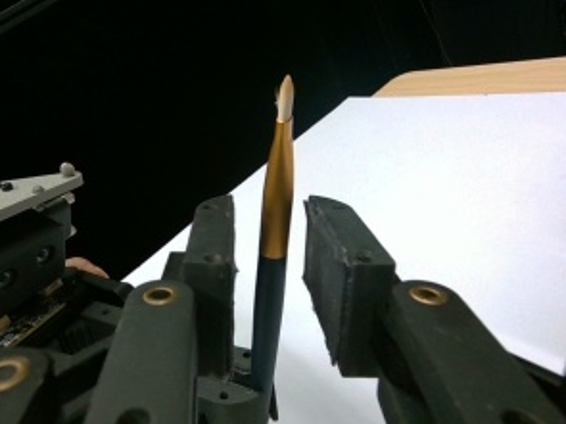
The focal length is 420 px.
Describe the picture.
A paintbrush with a pale tip, a gold-coloured section and a dark blue handle stands upright between the black jaws of a gripper, with a white sheet and a dark area behind it.
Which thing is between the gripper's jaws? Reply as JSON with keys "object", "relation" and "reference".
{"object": "paintbrush", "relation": "between", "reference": "gripper jaws"}
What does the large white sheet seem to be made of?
The white sheet seems to be made of paper.
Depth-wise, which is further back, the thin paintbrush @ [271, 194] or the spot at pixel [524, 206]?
the spot at pixel [524, 206]
